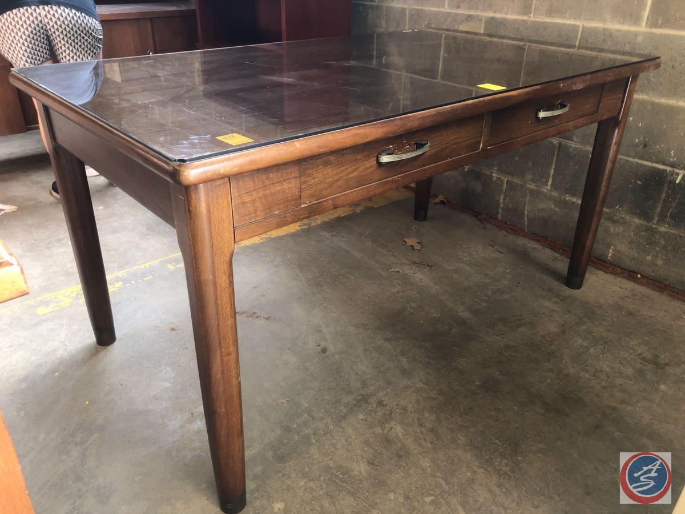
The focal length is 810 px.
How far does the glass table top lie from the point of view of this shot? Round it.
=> About 7 ft.
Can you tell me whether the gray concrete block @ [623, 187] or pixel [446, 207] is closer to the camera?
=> The gray concrete block @ [623, 187].
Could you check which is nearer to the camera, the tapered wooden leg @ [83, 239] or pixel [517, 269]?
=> The tapered wooden leg @ [83, 239].
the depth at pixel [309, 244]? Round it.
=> About 10 ft.
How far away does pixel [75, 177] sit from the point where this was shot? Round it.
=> About 7 ft.
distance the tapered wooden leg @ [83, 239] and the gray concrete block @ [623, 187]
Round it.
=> About 6 ft.
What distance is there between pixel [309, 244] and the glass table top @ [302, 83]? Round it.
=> About 4 ft.
